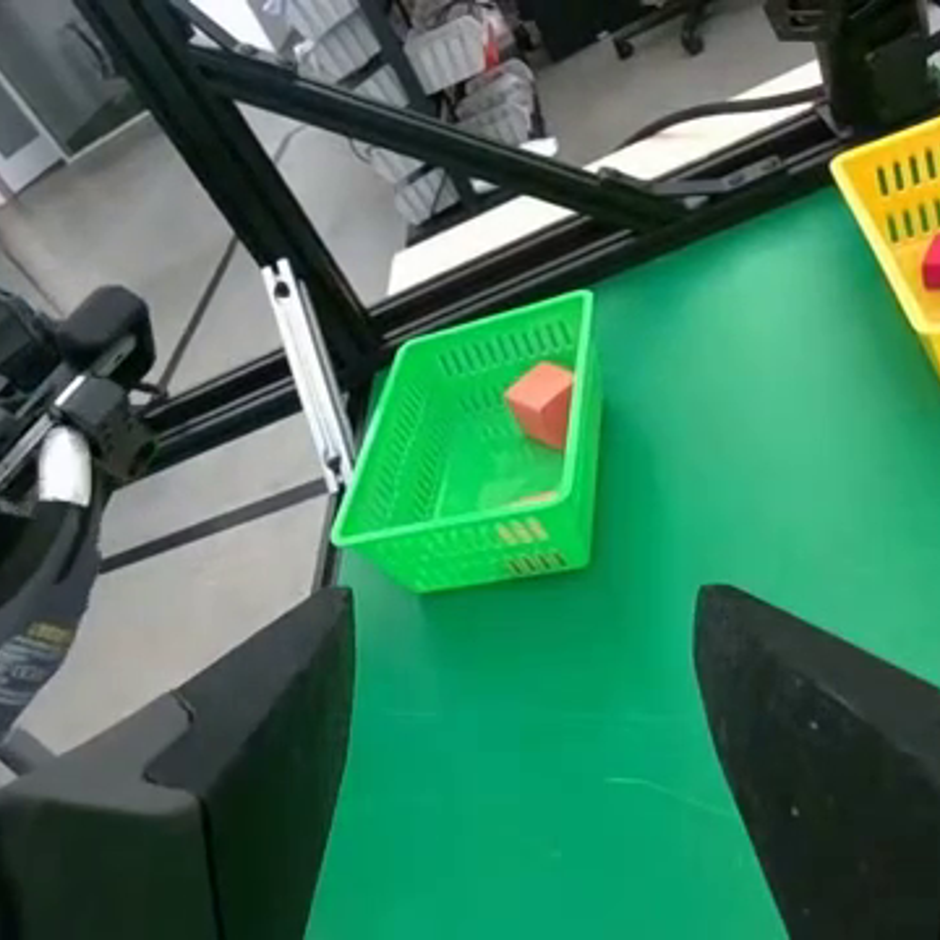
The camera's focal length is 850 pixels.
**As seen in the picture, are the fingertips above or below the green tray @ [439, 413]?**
The fingertips appear below the green tray @ [439, 413] in the picture.

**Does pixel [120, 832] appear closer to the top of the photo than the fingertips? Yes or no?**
No.

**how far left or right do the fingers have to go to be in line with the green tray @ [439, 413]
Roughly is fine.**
Best guess: 1 cm left.

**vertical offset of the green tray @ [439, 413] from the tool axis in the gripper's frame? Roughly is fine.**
It's 8 cm down in the gripper's frame.

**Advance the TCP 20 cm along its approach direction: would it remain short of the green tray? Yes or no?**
yes

